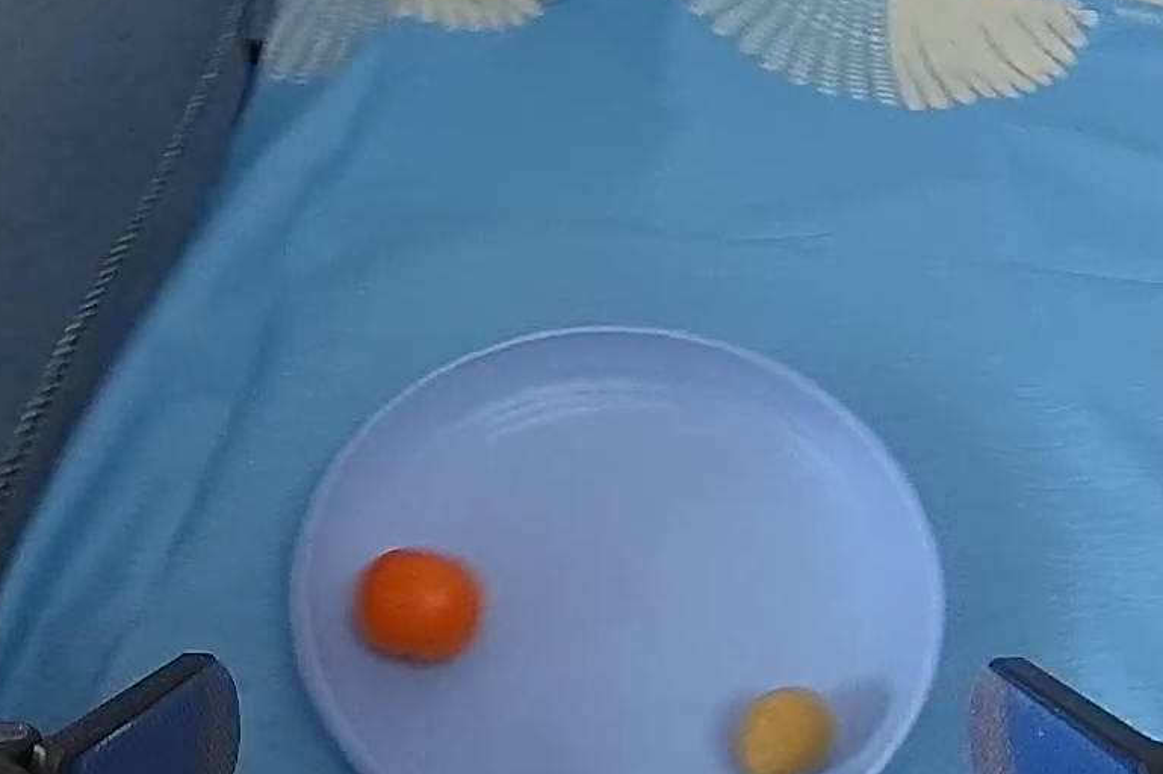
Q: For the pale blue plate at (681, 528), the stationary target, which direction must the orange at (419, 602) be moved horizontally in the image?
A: Right
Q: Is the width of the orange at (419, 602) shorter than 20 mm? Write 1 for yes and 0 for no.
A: 0
